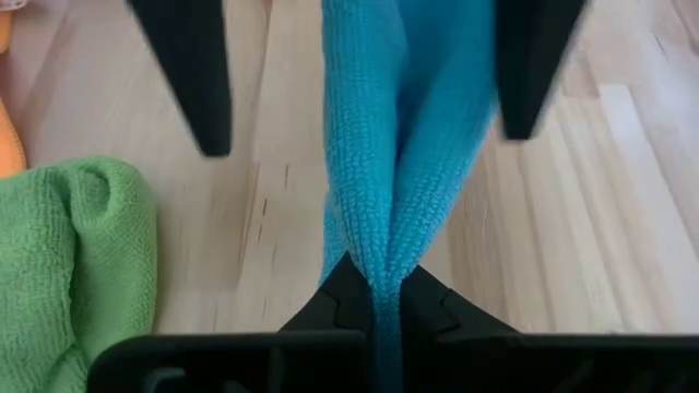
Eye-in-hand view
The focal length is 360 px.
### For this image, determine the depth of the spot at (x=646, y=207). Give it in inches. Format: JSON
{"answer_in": 8}

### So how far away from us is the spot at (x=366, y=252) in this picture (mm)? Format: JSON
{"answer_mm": 87}

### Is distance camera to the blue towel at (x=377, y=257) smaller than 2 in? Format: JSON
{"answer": false}

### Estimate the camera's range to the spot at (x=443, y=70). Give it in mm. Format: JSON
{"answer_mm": 108}

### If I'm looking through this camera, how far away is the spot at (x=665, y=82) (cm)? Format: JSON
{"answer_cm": 25}

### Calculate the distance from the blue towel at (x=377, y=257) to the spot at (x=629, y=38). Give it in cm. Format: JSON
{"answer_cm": 31}

